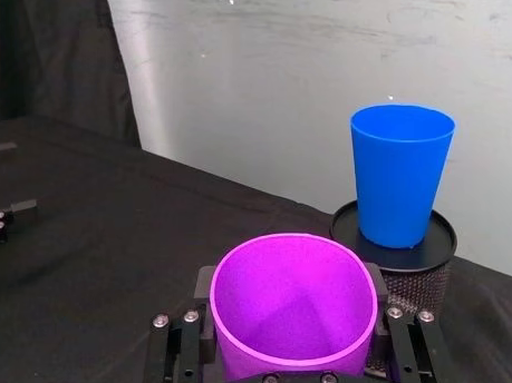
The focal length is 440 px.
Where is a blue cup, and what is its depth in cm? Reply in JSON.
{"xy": [397, 151], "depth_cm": 24.9}
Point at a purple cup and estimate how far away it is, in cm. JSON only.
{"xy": [293, 296], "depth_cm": 16.5}
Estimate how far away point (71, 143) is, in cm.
69.3
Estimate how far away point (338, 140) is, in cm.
79.1
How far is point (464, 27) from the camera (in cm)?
60.2
